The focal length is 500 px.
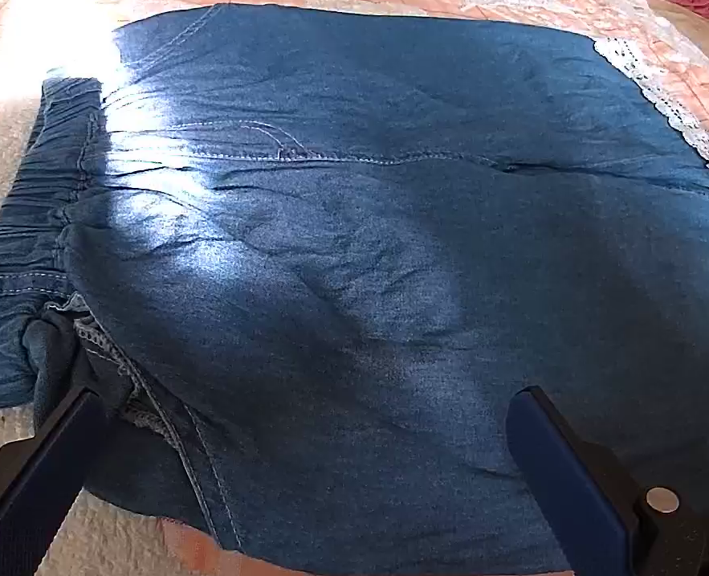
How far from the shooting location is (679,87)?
40.1 cm

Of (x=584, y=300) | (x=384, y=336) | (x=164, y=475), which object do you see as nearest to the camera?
(x=164, y=475)

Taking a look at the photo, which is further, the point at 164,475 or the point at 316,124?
the point at 316,124

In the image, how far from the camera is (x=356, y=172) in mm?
219

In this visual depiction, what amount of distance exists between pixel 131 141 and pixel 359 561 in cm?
19.3

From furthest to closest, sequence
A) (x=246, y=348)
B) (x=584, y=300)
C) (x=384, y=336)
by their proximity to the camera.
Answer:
(x=584, y=300) → (x=384, y=336) → (x=246, y=348)

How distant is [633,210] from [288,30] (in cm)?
23.2

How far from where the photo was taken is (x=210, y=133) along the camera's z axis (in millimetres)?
217

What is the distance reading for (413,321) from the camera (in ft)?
0.593

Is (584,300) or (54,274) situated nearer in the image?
(54,274)

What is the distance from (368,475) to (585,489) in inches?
3.16

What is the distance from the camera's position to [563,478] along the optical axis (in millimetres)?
86

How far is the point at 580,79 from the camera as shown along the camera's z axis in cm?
34.5

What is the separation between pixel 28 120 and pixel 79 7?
167 millimetres

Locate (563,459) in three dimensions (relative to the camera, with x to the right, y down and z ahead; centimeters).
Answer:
(4.1, 3.3, 8.6)

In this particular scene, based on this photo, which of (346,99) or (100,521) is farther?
(346,99)

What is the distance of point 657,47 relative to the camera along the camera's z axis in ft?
1.493

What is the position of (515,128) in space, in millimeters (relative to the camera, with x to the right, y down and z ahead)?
(95, -90, 264)

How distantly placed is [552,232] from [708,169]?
0.217 metres

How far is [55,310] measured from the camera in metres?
0.142

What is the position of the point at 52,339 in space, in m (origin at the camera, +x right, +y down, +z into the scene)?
(-0.093, 0.017, 0.132)

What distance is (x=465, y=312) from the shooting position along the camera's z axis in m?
0.186

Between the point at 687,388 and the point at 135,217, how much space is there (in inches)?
9.60
